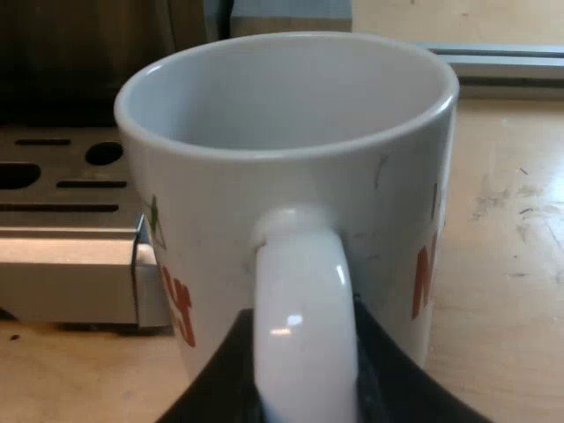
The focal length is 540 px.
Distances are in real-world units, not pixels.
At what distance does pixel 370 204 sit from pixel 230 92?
0.232 feet

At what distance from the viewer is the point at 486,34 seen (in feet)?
1.565

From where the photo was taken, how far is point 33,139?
291 millimetres

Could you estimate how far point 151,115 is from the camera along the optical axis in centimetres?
14.5

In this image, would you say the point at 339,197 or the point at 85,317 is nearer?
the point at 339,197

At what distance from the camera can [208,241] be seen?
0.115 metres

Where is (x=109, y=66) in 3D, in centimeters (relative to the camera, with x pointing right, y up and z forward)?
(-10.3, 8.8, 30.9)

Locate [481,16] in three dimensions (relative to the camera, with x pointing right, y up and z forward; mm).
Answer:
(177, 189, 501)

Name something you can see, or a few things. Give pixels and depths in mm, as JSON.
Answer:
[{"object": "slotted metal drip tray", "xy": [63, 211], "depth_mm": 254}, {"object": "mug", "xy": [292, 176], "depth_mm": 102}, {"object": "handle", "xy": [300, 317], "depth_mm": 85}]

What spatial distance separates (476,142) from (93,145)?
25.1 centimetres

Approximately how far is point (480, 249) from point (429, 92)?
194 mm

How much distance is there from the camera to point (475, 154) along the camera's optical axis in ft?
1.211

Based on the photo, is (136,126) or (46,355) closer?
(136,126)

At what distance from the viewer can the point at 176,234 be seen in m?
0.121

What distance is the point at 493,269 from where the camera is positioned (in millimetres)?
303

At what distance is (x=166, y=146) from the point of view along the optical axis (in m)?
0.109

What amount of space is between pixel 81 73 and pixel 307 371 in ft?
0.926

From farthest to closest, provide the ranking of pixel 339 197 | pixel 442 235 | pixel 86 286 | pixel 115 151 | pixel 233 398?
pixel 442 235, pixel 115 151, pixel 86 286, pixel 339 197, pixel 233 398
